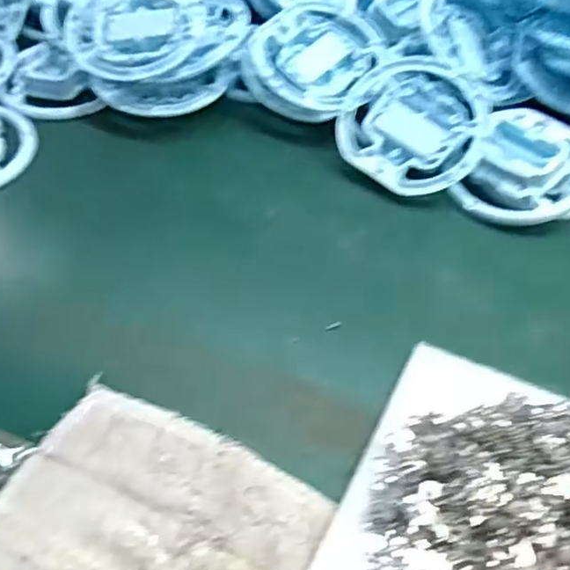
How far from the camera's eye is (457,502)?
0.280 meters

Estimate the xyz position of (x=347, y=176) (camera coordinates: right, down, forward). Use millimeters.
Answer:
(45, -78, 446)

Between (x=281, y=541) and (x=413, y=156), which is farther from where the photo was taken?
(x=413, y=156)

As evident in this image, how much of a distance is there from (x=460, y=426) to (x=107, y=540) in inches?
6.84

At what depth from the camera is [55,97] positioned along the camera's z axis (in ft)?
1.632

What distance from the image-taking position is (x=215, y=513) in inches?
11.36

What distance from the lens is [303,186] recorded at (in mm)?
439

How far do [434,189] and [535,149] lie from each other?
0.244 feet

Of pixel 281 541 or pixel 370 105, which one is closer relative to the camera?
pixel 281 541

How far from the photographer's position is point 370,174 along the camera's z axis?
443mm

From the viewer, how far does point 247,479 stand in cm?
29.9

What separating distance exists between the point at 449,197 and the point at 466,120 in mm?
59

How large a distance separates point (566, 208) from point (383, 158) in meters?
0.131

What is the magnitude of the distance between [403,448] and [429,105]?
10.46 inches

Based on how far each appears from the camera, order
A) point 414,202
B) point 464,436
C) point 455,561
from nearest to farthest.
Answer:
point 455,561
point 464,436
point 414,202

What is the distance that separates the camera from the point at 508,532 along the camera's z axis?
27.5 cm

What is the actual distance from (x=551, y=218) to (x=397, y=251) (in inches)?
4.21

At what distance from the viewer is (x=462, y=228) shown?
16.61 inches

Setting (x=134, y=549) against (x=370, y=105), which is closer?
(x=134, y=549)

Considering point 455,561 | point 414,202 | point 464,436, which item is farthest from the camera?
point 414,202

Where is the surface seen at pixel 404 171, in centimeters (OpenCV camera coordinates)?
(8.6, -8.3, 44.7)

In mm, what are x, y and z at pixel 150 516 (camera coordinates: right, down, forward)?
(-62, 107, 286)

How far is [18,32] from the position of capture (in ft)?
1.759
